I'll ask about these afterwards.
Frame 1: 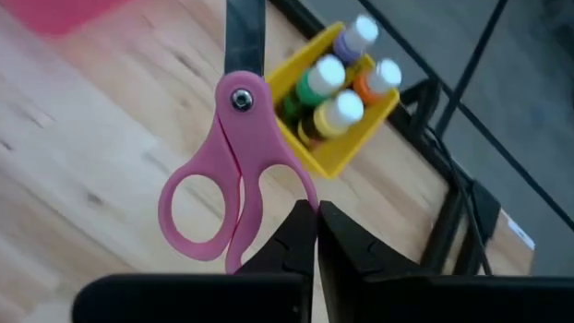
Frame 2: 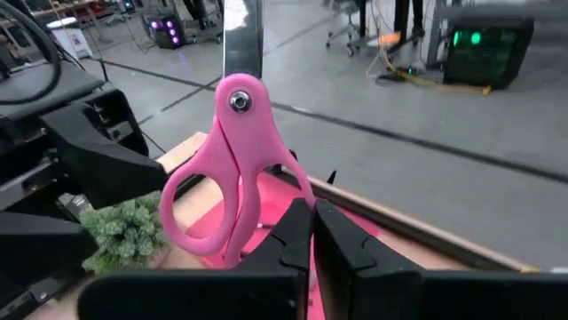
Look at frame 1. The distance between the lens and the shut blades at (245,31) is 0.088 meters.
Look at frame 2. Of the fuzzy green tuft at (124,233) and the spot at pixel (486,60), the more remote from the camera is the spot at pixel (486,60).
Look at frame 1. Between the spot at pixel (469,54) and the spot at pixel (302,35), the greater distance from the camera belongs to the spot at pixel (469,54).
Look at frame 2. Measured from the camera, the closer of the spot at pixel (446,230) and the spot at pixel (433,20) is the spot at pixel (446,230).
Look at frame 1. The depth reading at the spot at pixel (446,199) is 0.423 meters.
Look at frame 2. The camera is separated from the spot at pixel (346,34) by 3.920 meters.
